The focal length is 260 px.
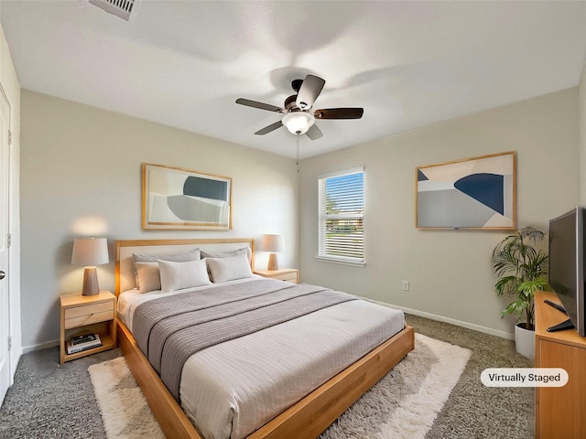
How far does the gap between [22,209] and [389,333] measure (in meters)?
3.51

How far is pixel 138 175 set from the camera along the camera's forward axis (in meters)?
3.18

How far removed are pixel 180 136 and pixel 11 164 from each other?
5.74 ft

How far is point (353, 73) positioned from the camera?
2.21 m

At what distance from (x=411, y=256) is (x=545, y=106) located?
206 cm

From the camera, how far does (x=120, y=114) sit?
3047 millimetres

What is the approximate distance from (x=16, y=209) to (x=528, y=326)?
4.73 m

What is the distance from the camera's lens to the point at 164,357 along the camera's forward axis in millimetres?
1655

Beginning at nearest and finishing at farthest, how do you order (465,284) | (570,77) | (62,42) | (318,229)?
(62,42)
(570,77)
(465,284)
(318,229)

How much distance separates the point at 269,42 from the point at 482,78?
1849mm

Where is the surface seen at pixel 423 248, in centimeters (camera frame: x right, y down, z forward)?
(169, 37, 342)

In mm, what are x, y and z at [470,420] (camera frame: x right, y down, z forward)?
(1115, 1265, 1658)

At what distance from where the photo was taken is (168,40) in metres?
1.85

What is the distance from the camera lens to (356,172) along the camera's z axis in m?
4.17

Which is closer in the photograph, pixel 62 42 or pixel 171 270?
pixel 62 42

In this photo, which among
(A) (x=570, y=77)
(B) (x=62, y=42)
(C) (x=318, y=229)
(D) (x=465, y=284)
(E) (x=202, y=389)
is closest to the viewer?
(E) (x=202, y=389)

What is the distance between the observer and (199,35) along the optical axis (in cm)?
179

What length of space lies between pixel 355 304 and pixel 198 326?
140cm

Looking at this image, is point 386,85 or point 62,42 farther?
point 386,85

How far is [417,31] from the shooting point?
1747mm

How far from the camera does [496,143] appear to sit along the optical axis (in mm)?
2852

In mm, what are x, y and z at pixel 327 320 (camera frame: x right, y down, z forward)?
(269, 792, 2062)
